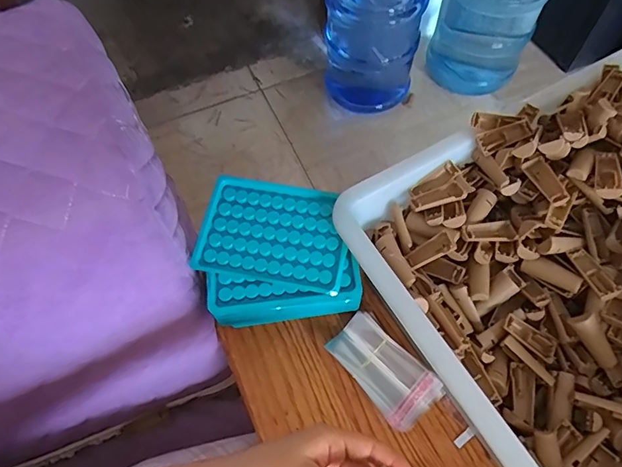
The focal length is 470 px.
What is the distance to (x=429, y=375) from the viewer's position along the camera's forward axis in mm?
447

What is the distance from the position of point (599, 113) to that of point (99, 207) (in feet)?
1.373

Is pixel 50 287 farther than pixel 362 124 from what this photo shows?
No

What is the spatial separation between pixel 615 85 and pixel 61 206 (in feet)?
1.633

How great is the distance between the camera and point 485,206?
0.436 metres

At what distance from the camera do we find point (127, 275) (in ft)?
1.141

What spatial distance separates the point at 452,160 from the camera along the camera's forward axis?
442 millimetres

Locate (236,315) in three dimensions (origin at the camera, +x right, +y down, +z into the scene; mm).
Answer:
(-65, 72, 412)

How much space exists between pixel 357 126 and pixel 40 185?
3.520 feet

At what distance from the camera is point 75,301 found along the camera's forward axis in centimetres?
34.4

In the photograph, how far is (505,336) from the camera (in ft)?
1.340

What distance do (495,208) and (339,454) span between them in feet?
0.876

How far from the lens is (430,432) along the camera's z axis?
17.15 inches

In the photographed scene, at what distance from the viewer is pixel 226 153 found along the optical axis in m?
1.247

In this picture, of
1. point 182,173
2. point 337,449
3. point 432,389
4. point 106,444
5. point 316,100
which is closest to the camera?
point 337,449

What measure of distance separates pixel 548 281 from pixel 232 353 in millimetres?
308

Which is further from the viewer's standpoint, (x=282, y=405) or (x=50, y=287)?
(x=282, y=405)

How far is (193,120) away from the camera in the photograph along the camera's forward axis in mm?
1284

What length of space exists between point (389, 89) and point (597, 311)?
0.952 meters

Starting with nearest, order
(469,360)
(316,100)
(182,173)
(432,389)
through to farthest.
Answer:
(469,360) < (432,389) < (182,173) < (316,100)

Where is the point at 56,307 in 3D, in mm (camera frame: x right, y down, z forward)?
(-185, 54, 341)

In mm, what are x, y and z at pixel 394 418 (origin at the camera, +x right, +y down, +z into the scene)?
(76, 169, 431)

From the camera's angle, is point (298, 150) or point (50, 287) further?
point (298, 150)
